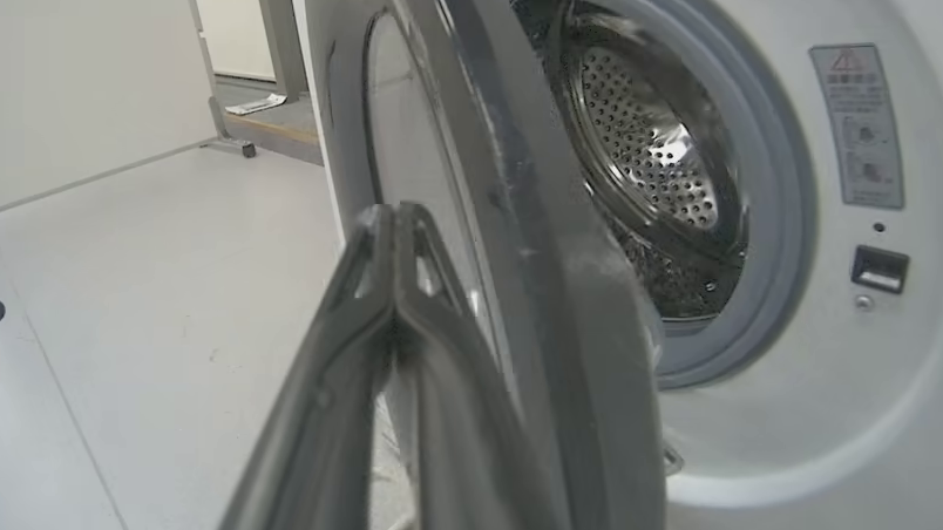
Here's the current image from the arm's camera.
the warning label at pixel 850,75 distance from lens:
28.5 centimetres
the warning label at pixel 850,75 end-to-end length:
8.5 centimetres
